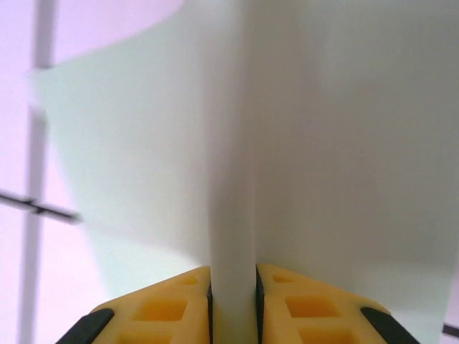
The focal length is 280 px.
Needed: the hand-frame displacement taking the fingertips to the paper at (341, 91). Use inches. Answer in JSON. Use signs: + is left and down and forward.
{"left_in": -1.4, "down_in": -2.2, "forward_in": 1.1}
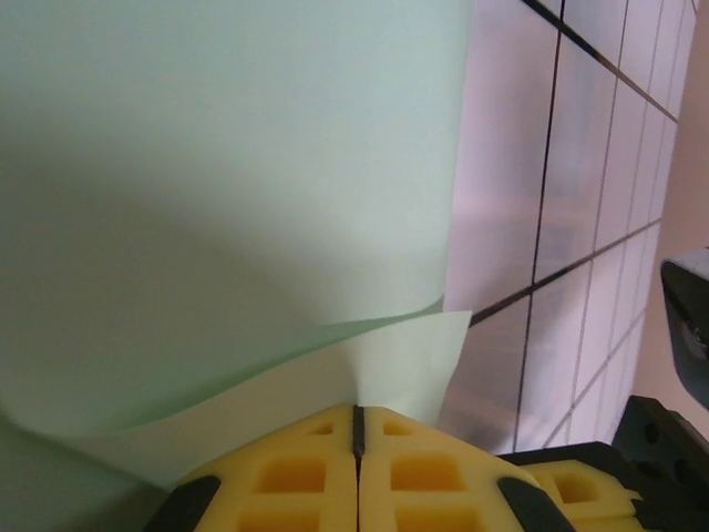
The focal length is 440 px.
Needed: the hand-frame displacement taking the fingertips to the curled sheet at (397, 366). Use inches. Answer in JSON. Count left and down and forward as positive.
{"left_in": -0.4, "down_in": -0.1, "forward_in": 0.7}
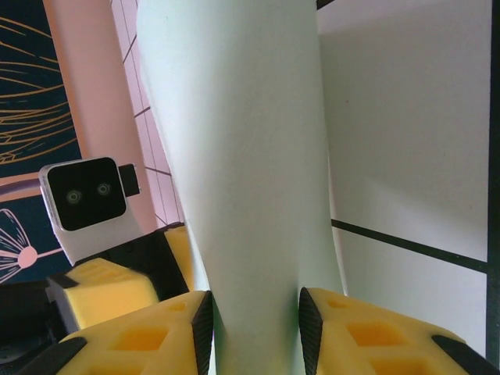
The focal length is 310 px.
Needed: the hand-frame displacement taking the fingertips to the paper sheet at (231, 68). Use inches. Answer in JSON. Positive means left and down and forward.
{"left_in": 0.3, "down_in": -2.6, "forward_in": 0.8}
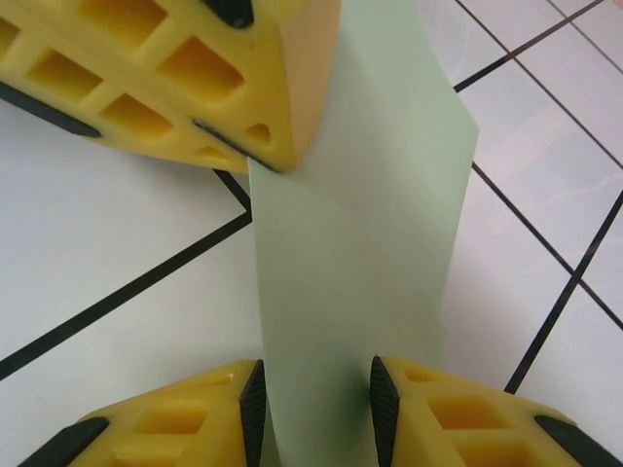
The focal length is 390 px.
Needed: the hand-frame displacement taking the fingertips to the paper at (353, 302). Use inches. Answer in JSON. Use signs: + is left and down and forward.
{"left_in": -0.4, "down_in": -0.4, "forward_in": 0.7}
